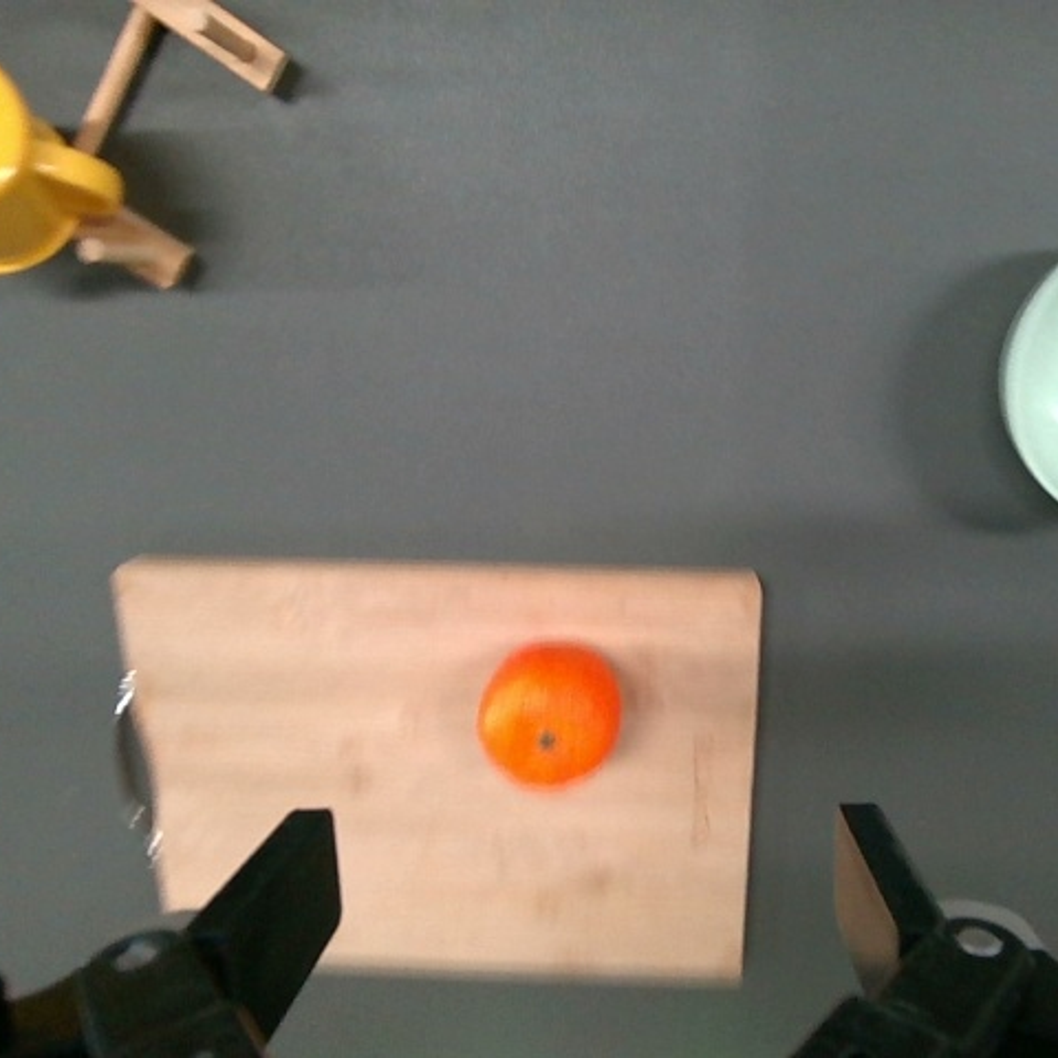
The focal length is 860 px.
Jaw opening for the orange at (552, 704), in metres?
Roughly 0.066 metres.
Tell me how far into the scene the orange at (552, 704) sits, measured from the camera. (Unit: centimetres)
Roughly 39.2 centimetres.
